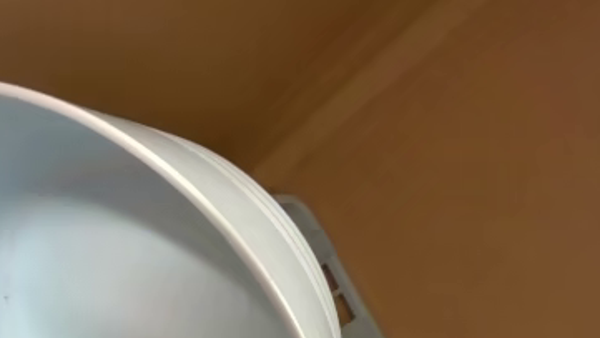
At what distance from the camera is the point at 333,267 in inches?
20.00

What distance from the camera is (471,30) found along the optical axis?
0.44 m

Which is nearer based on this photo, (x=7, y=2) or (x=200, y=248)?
(x=200, y=248)

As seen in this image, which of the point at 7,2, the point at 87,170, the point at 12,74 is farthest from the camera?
the point at 12,74

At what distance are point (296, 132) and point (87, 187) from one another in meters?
0.41

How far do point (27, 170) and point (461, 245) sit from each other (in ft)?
1.25

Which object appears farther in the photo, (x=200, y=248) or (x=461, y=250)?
(x=461, y=250)

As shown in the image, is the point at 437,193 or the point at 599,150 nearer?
the point at 599,150

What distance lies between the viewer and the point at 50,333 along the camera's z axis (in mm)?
139

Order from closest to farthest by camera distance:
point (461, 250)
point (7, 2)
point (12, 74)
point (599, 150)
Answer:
point (7, 2) → point (12, 74) → point (599, 150) → point (461, 250)

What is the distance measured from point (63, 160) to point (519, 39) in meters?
0.38

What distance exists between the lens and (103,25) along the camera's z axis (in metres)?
0.31

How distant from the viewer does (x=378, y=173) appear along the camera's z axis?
19.24 inches

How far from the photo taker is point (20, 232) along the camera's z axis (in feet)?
0.44

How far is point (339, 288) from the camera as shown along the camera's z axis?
503 mm

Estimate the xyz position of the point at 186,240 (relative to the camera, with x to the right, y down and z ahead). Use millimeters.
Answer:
(-27, 17, 131)

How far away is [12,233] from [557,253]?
0.38m

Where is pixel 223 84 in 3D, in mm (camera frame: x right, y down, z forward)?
(-58, -64, 425)

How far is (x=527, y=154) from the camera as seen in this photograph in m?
0.41

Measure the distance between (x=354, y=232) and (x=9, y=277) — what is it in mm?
388

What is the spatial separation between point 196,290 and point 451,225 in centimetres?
35.1

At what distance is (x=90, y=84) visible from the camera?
1.137 feet

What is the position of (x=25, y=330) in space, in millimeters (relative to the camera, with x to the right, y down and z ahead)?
(-70, 41, 139)
